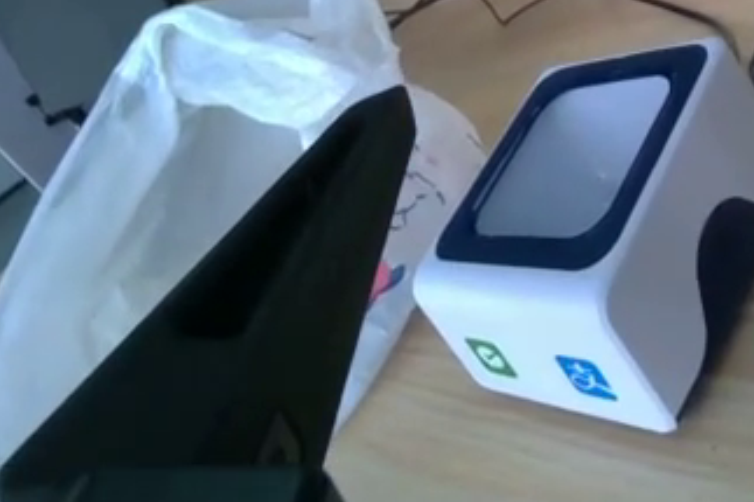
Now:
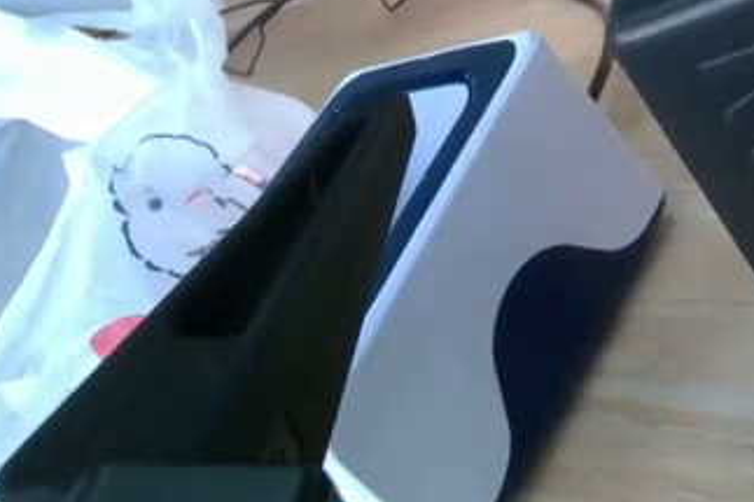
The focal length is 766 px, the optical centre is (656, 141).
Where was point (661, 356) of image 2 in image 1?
out of view
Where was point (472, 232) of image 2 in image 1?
[683, 182]
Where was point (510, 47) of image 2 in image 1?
[701, 50]
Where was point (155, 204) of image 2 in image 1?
hidden
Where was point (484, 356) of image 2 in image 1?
[691, 272]
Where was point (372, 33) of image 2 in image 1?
[490, 43]
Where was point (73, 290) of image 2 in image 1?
hidden
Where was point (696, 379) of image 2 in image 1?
out of view
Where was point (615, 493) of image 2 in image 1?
out of view
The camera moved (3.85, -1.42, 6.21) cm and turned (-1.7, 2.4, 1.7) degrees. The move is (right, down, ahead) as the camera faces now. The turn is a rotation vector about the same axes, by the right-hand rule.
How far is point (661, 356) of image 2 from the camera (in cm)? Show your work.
Match in image 1: out of view, so can't triangulate
Depth ≈ 18.1 cm
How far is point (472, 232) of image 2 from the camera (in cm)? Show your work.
Match in image 1: (683, 182)
Lens distortion: small
Corrected for the turn = (683, 182) rotated by (1.7, -2.4, -1.7) degrees = (652, 159)
Disparity in x = 652 - 472 = 180 px
Pixels from centre = 652 - 656 = -4 px
Depth = (focal length × move right - pixels from centre × move ahead) / disparity = (766 × 3.85 - (-4) × 6.21) / 180 = (2949.1 - (-24.84)) / 180 = 2973.94 / 180 = 16.5 cm
